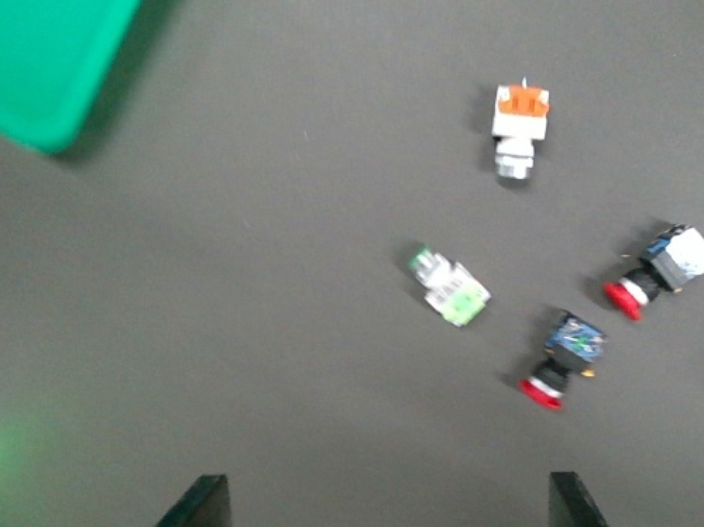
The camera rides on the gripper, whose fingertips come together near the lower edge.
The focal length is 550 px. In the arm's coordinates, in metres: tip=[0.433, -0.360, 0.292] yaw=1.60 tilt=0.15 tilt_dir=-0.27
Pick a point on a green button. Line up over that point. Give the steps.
Green button: at (450, 288)
Where the gripper would land: (427, 303)
Gap right in the image ≈ 0.018 m
Gap up in the image ≈ 0.012 m
Image right, in the arm's axes = (cos(yaw), sin(yaw)) = (cos(1.60), sin(1.60)) = (-0.029, 1.000)
Image up, in the arm's axes = (-sin(yaw), cos(yaw)) = (-1.000, -0.029)
Move = gap right × image right + gap up × image up = 0.018 × (-0.029, 1.000) + 0.012 × (-1.000, -0.029) = (-0.013, 0.018) m
Target = tip + move = (0.433, -0.360) + (-0.013, 0.018) = (0.420, -0.342) m
Length of the move = √((-0.013)² + 0.018²) = 0.022 m
Lined up already (within 0.02 m)? 0.022 ≥ 0.02, so no
